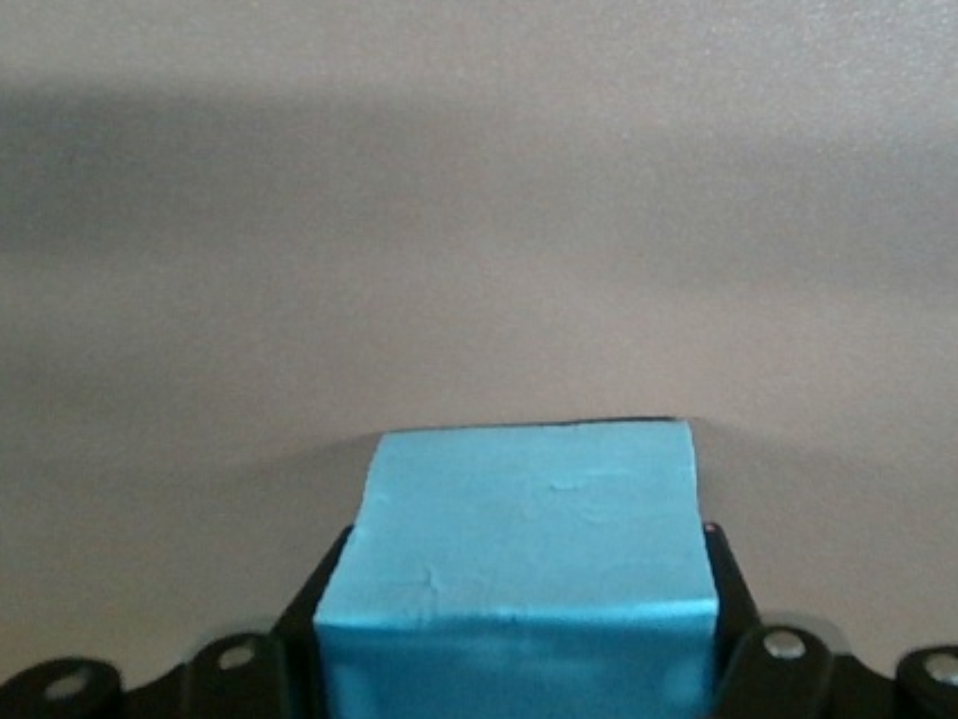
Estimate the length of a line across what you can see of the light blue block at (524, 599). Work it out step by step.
True size ≈ 5.5 cm
Edge pixels: (323, 599), (715, 599)
Size in the image = 715 - 323 = 392 px
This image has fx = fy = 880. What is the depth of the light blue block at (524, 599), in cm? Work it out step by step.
Distance = focal length × true size / size in the image = 880 × 5.5 / 392 = 12.3 cm
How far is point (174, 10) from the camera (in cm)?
15.8
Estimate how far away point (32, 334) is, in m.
0.168
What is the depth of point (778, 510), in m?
0.184
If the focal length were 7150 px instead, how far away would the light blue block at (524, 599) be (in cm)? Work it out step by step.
Distance = focal length × true size / size in the image = 7150 × 5.5 / 392 = 100.3 cm
